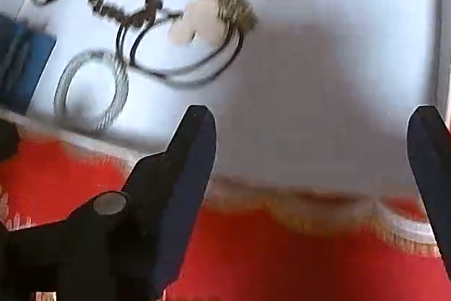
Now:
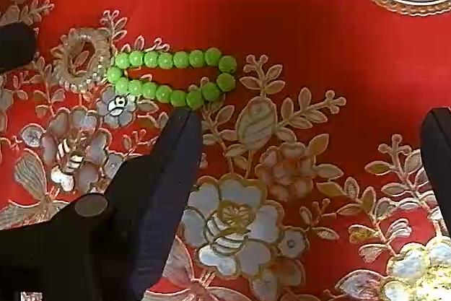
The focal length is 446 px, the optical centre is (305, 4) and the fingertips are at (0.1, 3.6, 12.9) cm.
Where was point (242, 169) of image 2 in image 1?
out of view
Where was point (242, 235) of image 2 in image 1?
out of view
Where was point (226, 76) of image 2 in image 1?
out of view
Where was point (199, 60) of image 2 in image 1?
out of view
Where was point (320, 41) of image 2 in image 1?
[330, 293]
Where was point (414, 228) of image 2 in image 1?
out of view
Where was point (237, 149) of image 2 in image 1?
out of view
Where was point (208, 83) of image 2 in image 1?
out of view
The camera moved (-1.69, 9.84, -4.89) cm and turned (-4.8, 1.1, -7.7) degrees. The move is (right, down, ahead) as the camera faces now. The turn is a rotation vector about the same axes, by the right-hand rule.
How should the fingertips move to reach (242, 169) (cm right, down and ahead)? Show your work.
In image 1: out of view, so can't triangulate
Depth ≈ 20.6 cm
Right of the camera ≈ -3.0 cm
Down from the camera ≈ 8.1 cm
Offset = (right, down, depth) − fingertips = (-3.0, 8.1, 20.6) − (0.1, 3.6, 12.9) = (-3.1, 4.5, 7.7) cm
Would the fingertips close on that exact spot? no
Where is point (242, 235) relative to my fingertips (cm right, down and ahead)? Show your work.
In image 1: out of view, so can't triangulate
Depth ≈ 19.0 cm
Right of the camera ≈ -3.0 cm
Down from the camera ≈ 11.0 cm
Offset = (right, down, depth) − fingertips = (-3.0, 11.0, 19.0) − (0.1, 3.6, 12.9) = (-3.1, 7.4, 6.1) cm
Would the fingertips close on that exact spot? no
